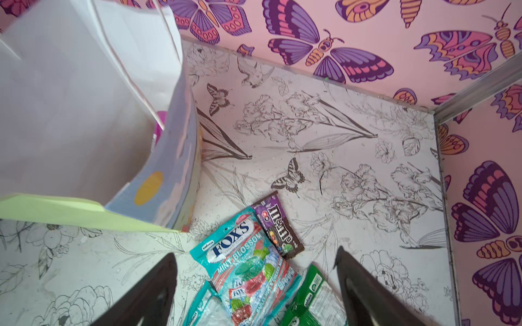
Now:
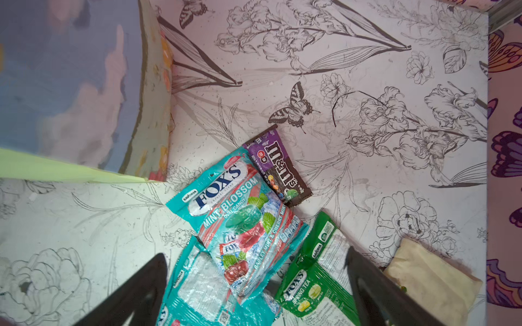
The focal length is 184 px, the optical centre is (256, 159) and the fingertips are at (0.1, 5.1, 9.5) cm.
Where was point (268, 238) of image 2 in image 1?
[268, 286]
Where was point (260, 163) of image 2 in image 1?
[264, 221]
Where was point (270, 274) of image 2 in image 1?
[269, 318]
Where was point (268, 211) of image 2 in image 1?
[269, 262]
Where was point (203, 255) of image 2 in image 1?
[214, 299]
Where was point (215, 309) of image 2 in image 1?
out of view
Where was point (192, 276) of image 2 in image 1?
[205, 318]
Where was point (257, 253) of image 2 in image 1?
[259, 299]
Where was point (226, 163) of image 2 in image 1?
[237, 219]
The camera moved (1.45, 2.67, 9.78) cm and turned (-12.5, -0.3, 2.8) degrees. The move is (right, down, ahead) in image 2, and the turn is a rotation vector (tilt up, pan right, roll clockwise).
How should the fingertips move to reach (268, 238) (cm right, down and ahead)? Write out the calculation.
Match in image 1: (268, 286)
Lens distortion: small
Without the rotation = (268, 286) rotated by (12.5, 0.3, -2.8) degrees = (272, 233)
Parallax in y = 233 - 238 = -5 px, too small to triangulate
Depth by eye ~ 25.6 cm
Right of the camera ~ 1.7 cm
Down from the camera ~ 10.3 cm
Offset = (right, down, depth) - fingertips = (1.7, 10.3, 25.6) - (0.1, 5.1, 9.5) = (1.6, 5.2, 16.1) cm
Between the fingers? no
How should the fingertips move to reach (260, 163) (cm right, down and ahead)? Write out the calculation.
Match in image 1: (264, 221)
Lens distortion: small, but non-square pixels can throw off triangulation
Depth by eye ~ 28.6 cm
Right of the camera = (x - centre x) * depth / focal length = (260 - 256) * 28.6 / 184 = 0.6 cm
Down from the camera = (y - centre y) * depth / focal length = (163 - 159) * 28.6 / 184 = 0.6 cm
Offset = (right, down, depth) - fingertips = (0.6, 0.6, 28.6) - (0.1, 5.1, 9.5) = (0.5, -4.5, 19.1) cm
Between the fingers? no
